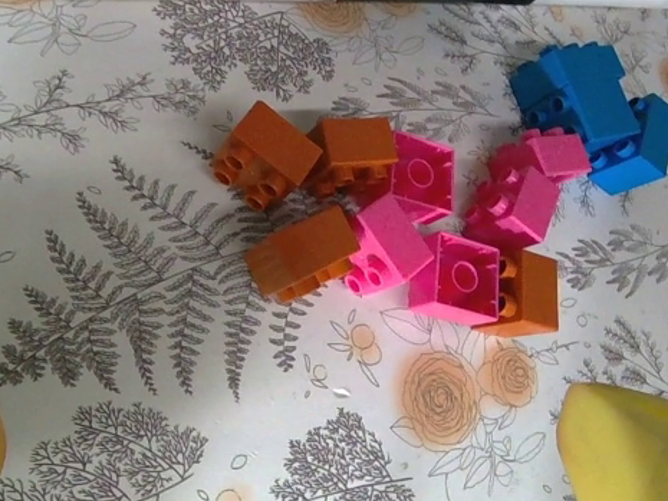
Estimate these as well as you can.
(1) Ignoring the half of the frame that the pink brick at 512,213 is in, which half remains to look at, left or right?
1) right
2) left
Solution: 2
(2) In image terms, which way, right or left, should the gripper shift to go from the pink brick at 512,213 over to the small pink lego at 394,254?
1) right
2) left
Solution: 2
